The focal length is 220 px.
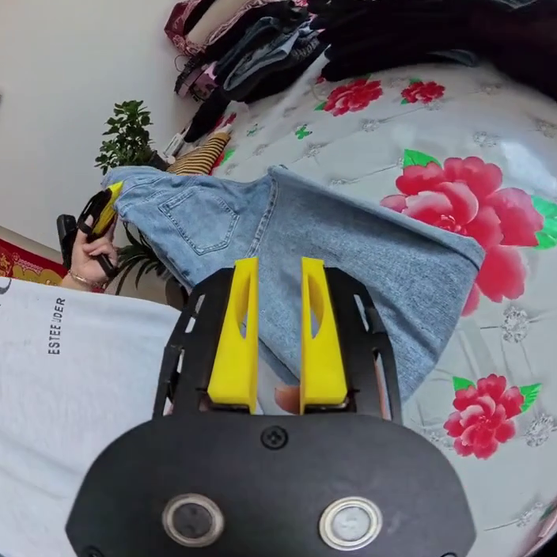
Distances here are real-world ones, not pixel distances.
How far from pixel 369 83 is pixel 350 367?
516 mm

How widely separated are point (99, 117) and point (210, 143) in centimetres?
86.0

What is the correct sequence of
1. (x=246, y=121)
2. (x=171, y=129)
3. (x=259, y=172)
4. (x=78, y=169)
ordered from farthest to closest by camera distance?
(x=171, y=129) > (x=78, y=169) > (x=246, y=121) > (x=259, y=172)

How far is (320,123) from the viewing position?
14.84 inches

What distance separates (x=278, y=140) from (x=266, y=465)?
53.9 cm

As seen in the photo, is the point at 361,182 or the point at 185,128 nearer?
the point at 361,182

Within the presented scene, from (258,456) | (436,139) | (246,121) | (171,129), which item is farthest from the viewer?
(171,129)

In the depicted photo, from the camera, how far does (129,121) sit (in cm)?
65.1

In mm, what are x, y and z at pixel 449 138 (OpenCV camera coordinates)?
(228, -176, 205)

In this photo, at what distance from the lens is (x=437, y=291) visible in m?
0.170

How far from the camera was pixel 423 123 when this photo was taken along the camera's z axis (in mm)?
234

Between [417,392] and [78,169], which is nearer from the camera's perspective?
[417,392]

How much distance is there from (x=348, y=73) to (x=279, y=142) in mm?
231

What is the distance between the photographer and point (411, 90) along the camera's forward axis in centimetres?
25.7

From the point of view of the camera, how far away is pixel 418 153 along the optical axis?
0.760 ft

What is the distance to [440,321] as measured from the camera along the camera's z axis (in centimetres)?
16.6

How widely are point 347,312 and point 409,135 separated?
311mm

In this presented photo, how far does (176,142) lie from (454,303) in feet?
4.733

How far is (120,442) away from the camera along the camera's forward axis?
4.0 cm

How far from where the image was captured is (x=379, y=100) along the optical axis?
0.972ft

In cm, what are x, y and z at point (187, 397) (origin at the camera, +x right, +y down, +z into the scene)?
(-2.7, 3.6, 5.9)

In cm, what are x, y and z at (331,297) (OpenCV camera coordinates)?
(2.2, 0.8, 9.2)

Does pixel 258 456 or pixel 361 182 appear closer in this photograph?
pixel 258 456
